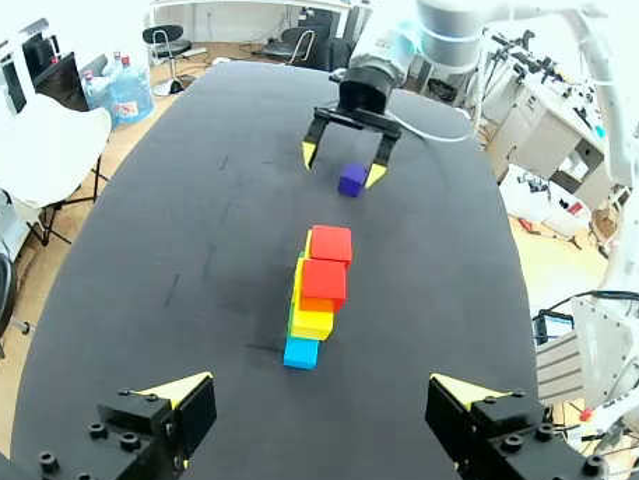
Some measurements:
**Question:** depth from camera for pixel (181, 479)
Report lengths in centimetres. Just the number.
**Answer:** 19

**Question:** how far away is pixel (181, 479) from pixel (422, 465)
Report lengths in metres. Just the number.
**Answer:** 0.25

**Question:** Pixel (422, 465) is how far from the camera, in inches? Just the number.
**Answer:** 9

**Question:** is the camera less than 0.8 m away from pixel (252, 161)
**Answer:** yep

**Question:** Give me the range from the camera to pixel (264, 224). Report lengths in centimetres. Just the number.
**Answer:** 37

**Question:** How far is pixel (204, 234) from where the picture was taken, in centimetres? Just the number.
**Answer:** 35

